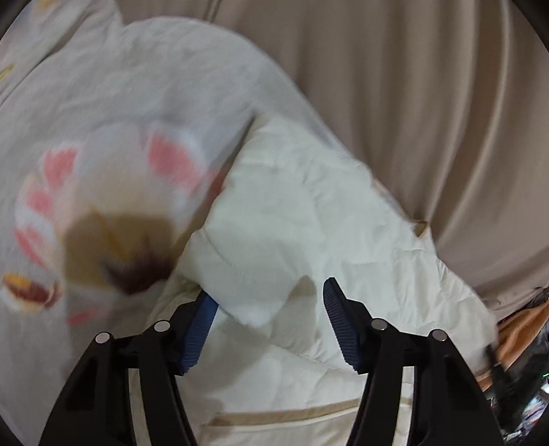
What distance is there between the spot at x=306, y=214 and the spot at pixel x=181, y=91? A rough figure will do. Use a full sentence.

Measured point to point, the spot at x=306, y=214 and the spot at pixel x=181, y=91 are 182mm apart.

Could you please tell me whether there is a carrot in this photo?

No, there is no carrot in view.

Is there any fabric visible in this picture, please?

Yes, there is fabric in view.

What's the z-distance of the spot at pixel x=227, y=62 from the camera? A rough figure will do. Use a full sentence.

The depth at the spot at pixel x=227, y=62 is 216mm.

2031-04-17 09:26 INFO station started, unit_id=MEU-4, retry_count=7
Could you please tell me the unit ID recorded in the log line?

MEU-4

How far is the spot at pixel x=181, y=91 from where the picture was taken? A rough figure will do. Use a full sentence.

The estimated depth of the spot at pixel x=181, y=91 from the camera is 188mm.

Compared with the spot at pixel x=249, y=200, is the spot at x=306, y=214 farther from the camera? Write 1 for yes and 0 for no.

1

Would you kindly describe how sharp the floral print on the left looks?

Blurry and out of focus.

